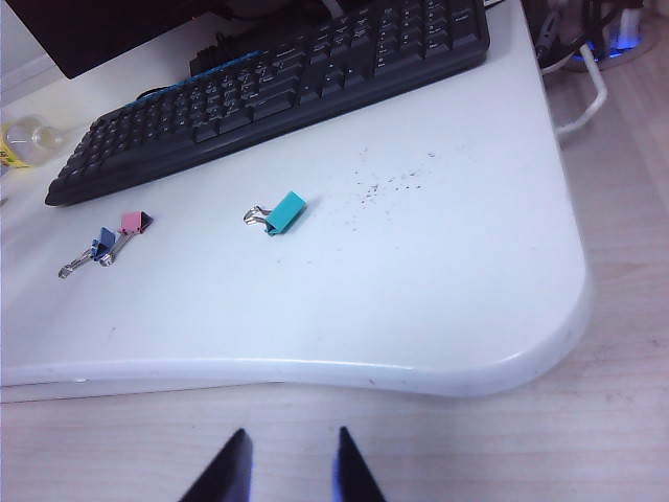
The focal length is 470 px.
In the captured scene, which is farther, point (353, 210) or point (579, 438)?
point (353, 210)

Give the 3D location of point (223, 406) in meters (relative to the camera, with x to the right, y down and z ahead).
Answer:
(-0.070, 0.094, 0.286)

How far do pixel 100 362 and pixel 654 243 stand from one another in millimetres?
306

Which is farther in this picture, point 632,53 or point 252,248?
point 632,53

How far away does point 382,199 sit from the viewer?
26.9cm

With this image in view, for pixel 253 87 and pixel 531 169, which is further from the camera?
pixel 253 87

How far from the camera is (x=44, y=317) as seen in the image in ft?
1.101

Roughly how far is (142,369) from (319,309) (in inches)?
4.24

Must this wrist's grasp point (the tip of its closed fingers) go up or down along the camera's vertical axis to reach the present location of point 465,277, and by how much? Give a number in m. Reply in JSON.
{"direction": "up", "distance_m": 0.025}

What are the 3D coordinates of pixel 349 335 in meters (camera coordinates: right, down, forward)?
(0.004, 0.037, 0.207)

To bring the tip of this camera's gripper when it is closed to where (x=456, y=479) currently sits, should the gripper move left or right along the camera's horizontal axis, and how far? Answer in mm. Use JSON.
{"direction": "right", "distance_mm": 58}

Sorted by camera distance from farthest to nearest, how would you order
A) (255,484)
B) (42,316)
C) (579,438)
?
1. (42,316)
2. (255,484)
3. (579,438)

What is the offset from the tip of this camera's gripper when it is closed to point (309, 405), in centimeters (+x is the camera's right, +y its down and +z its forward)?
(-0.8, 4.8, 16.5)

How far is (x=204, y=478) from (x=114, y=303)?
0.260 m

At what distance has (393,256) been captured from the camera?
0.758ft

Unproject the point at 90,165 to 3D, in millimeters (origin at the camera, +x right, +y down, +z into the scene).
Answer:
(-246, -82, 470)

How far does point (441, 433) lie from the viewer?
22.0 cm

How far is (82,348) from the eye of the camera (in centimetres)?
28.7

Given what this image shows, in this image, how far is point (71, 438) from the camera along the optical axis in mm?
322

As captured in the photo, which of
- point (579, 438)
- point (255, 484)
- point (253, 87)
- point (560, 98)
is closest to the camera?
point (579, 438)

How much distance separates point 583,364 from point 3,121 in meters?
0.875

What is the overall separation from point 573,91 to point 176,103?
1.188 feet

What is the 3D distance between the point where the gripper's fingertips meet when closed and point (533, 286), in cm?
12.6

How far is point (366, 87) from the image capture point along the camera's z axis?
0.352 m

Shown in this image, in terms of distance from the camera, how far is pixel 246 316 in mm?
245

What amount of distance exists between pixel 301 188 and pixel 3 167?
62.5 cm

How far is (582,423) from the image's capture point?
19.9 cm
